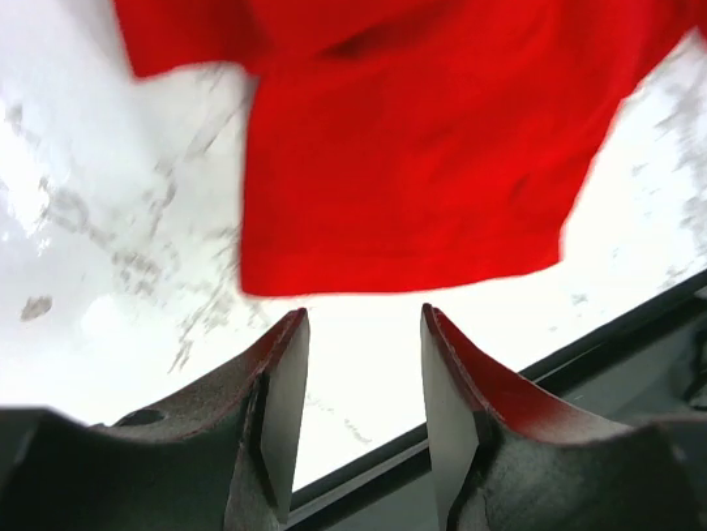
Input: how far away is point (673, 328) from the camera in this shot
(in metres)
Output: approx. 0.339 m
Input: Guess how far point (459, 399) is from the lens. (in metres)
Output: approx. 0.086 m
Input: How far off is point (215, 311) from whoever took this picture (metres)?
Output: approx. 0.205 m
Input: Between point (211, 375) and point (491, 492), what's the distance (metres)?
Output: approx. 0.055 m
